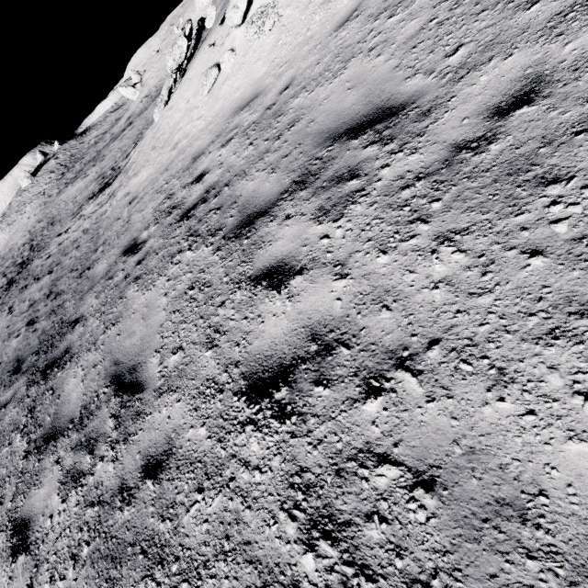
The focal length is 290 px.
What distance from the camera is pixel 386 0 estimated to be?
418 cm

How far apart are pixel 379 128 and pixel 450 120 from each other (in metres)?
0.73

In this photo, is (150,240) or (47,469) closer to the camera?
(47,469)

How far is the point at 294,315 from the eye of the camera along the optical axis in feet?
8.14

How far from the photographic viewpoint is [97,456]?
3209 millimetres

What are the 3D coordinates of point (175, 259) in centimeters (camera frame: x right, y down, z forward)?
(-180, -53, 448)

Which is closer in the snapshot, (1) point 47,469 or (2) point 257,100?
(1) point 47,469

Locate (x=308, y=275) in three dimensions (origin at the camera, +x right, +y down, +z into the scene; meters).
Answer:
(0.13, -0.17, 2.62)

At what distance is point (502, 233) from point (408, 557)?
1793 millimetres

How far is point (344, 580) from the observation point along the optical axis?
1438 millimetres

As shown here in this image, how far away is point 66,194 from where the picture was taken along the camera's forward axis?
110ft

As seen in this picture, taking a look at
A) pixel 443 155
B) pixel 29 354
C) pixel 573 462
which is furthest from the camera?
pixel 29 354

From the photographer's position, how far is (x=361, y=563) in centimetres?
143

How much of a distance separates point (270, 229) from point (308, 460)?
2.35 m

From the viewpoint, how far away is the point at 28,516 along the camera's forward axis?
11.2 feet

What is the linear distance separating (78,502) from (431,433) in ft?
11.7

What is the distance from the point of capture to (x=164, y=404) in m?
2.96

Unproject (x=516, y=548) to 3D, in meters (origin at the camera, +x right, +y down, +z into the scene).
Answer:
(0.89, 1.01, 1.17)

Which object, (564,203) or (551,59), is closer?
(564,203)

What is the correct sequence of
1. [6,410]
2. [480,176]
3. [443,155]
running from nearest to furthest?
[480,176], [443,155], [6,410]

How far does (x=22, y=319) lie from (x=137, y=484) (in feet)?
36.2

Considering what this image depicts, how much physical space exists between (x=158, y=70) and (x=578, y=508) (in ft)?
171

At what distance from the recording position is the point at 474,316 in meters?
1.66
